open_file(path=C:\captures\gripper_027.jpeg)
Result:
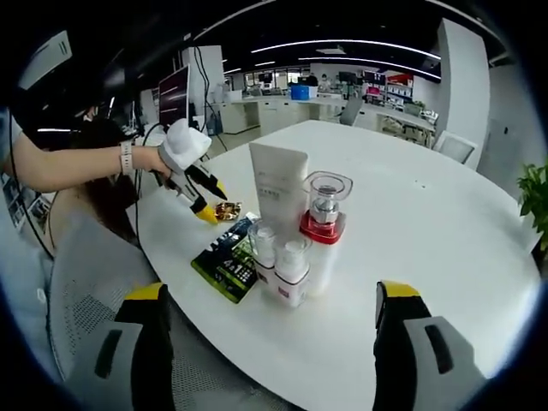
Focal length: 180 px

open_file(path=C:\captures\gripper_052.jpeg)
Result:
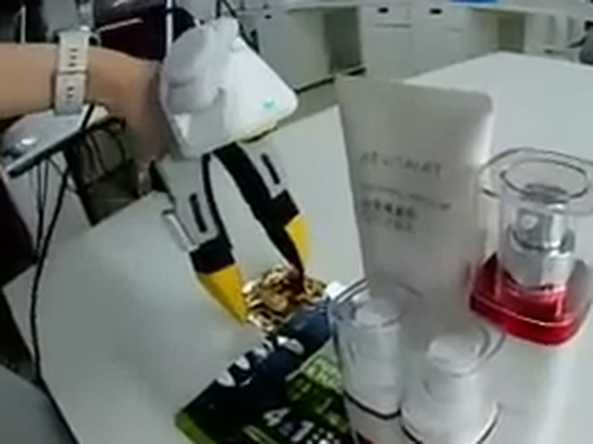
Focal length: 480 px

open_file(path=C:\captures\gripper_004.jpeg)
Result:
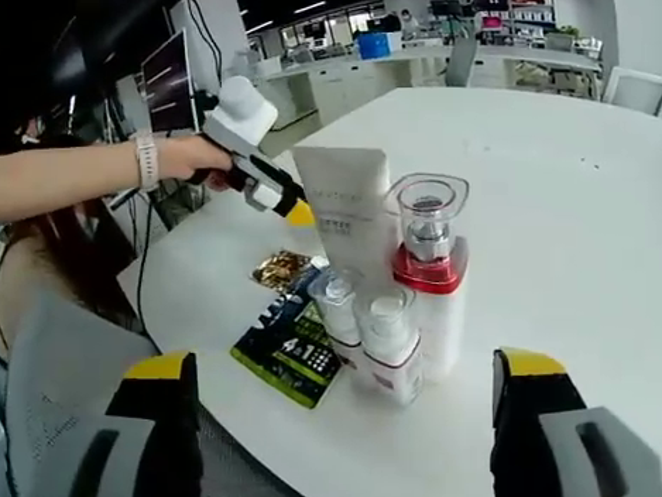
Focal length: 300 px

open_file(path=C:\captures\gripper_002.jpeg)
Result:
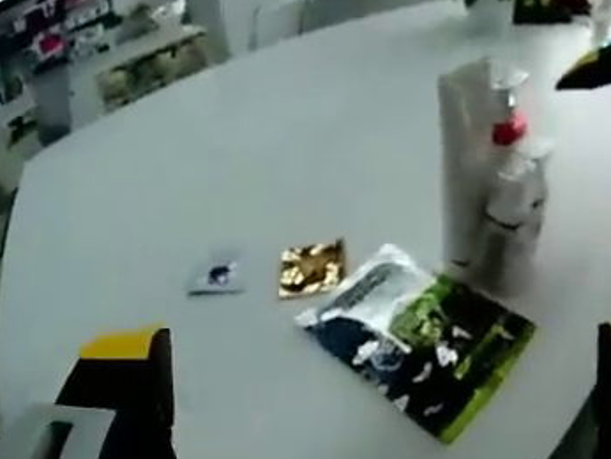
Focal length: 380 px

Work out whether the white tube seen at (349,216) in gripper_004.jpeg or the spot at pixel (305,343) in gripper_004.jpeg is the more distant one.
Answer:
The spot at pixel (305,343) in gripper_004.jpeg.
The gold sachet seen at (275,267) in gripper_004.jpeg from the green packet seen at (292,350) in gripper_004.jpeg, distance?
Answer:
Approx. 133 millimetres.
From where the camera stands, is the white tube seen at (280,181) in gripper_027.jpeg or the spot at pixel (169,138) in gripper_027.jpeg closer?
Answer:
The white tube seen at (280,181) in gripper_027.jpeg.
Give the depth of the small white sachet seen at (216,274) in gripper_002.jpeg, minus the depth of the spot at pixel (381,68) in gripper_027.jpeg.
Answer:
-2788 millimetres.
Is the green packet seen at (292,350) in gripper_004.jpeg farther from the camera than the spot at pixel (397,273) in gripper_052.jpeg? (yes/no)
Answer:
Yes.
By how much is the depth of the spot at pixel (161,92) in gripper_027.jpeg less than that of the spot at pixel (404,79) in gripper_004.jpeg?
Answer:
1949 millimetres.
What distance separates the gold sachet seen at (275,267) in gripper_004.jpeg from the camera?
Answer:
Approx. 375 millimetres.
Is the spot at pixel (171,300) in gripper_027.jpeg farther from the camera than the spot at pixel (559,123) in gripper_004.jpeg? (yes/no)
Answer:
No.
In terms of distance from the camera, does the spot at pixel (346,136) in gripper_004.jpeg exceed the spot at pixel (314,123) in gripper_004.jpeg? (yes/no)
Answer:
No.
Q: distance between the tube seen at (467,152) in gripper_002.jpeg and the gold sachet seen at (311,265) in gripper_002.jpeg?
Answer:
Approx. 190 millimetres.
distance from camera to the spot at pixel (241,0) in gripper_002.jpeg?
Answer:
Approx. 2293 millimetres.
